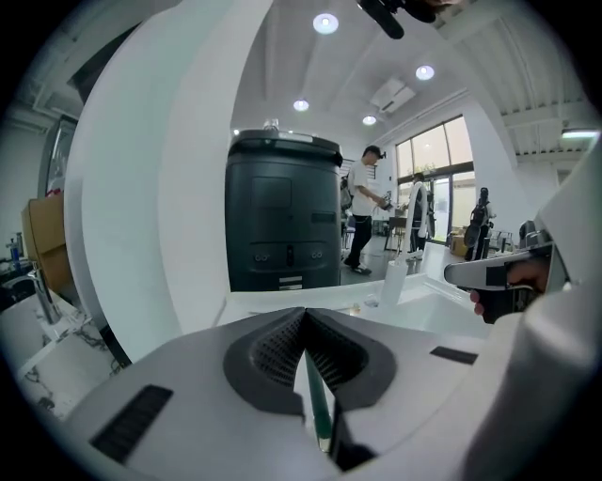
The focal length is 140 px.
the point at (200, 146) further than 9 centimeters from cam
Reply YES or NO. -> YES
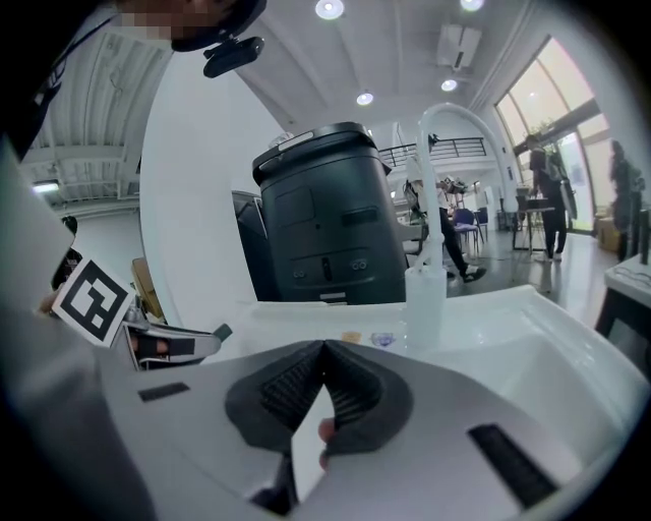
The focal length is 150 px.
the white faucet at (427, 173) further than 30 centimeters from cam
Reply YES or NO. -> NO
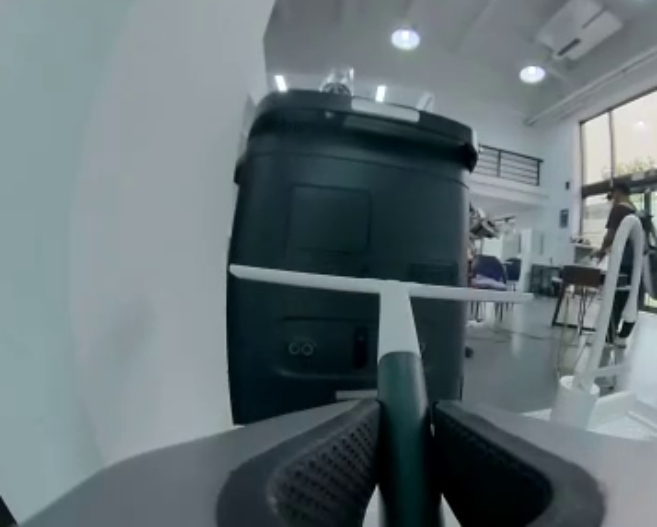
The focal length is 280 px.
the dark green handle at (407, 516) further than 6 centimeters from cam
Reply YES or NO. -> YES
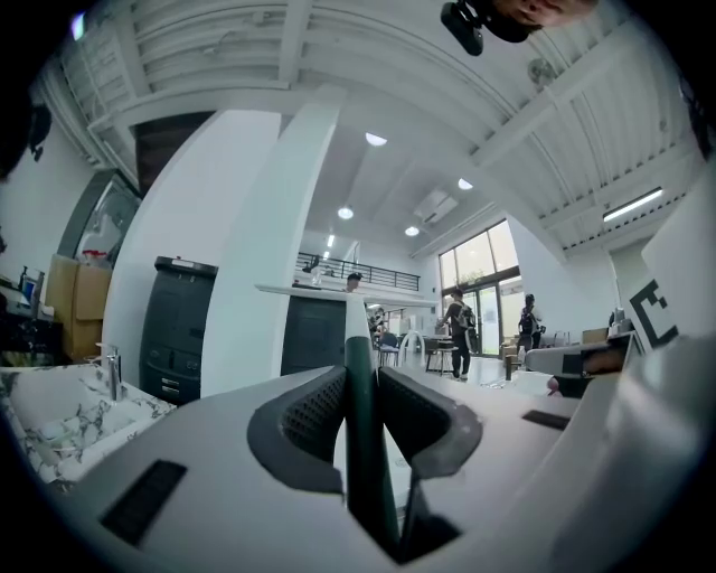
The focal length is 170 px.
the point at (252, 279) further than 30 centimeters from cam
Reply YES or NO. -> YES
